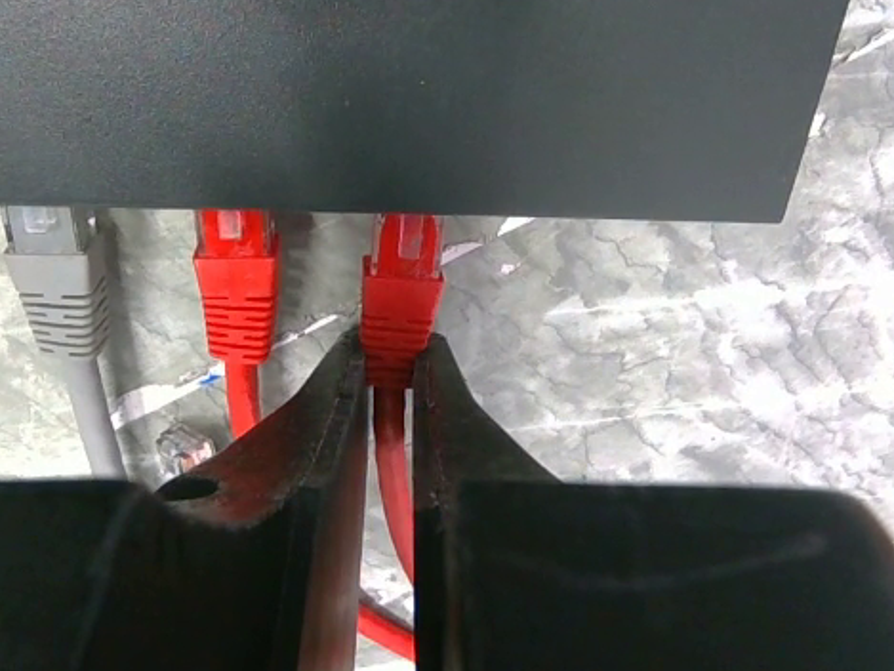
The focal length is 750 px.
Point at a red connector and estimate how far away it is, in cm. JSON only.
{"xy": [237, 256], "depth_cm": 12.4}
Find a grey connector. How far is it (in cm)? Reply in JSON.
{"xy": [54, 243], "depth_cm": 11.8}
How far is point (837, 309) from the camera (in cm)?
15.7
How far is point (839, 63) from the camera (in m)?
0.132
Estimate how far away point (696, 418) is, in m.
0.167
